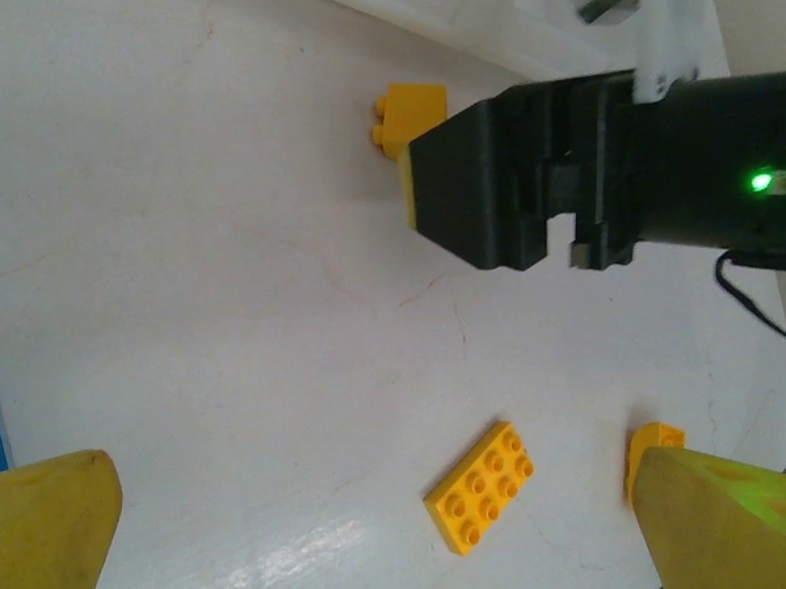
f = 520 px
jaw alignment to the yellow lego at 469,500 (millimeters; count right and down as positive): (47, 130)
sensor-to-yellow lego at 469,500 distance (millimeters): 248
